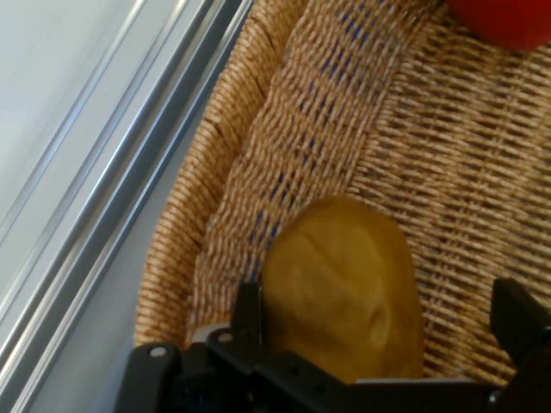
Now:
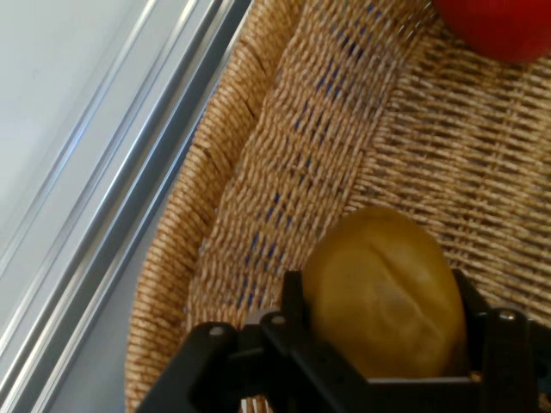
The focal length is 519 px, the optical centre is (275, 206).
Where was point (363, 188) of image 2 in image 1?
[366, 169]
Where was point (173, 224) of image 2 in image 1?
[183, 197]
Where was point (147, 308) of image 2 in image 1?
[157, 280]
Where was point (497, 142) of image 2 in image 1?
[497, 127]
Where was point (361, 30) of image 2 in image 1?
[366, 14]
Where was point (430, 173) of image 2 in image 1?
[432, 156]
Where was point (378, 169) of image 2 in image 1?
[380, 151]
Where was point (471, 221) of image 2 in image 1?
[472, 203]
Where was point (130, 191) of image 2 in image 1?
[125, 173]
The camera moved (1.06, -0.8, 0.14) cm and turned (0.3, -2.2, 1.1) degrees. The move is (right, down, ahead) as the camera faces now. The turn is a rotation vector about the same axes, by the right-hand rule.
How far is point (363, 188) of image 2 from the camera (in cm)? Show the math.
In image 1: (366, 169)
Lens distortion: small
Corrected for the turn = (366, 169) rotated by (-0.3, 2.2, -1.1) degrees = (386, 170)
Shift in x = 386 - 363 = 23 px
Pixels from centre = 386 - 275 = 111 px
Depth = (focal length * move right - pixels from centre * move ahead) / shift = (519 * 1.06 - 111 * 0.14) / 23 = (550.14 - 15.54) / 23 = 534.6 / 23 = 23.2 cm
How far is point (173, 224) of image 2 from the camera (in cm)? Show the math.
In image 1: (183, 197)
Lens distortion: small
Corrected for the turn = (183, 197) rotated by (-0.3, 2.2, -1.1) degrees = (203, 201)
Shift in x = 203 - 173 = 30 px
Pixels from centre = 203 - 275 = -72 px
Depth = (focal length * move right - pixels from centre * move ahead) / shift = (519 * 1.06 - (-72) * 0.14) / 30 = (550.14 - (-10.08)) / 30 = 560.22 / 30 = 18.7 cm
